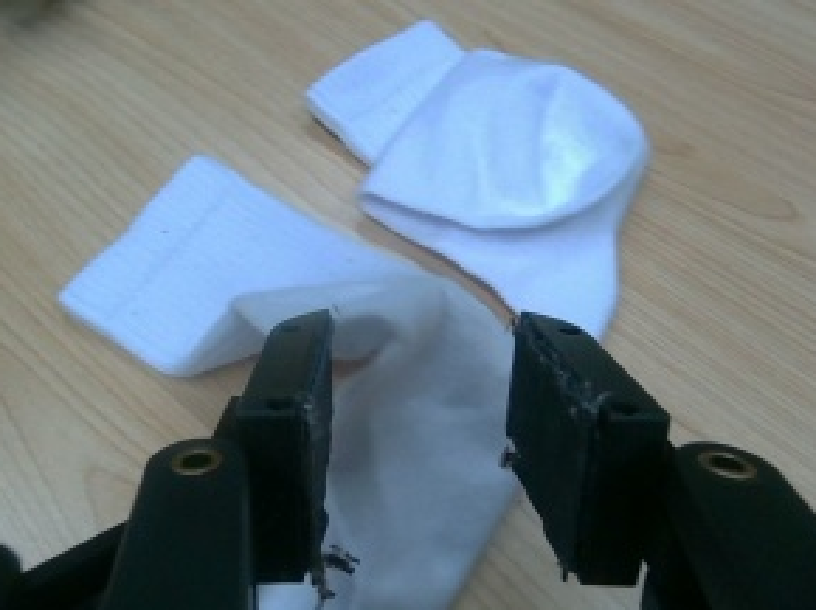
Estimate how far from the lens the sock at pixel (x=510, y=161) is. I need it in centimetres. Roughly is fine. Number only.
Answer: 20
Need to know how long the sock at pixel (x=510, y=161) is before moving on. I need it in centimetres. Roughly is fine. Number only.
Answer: 11
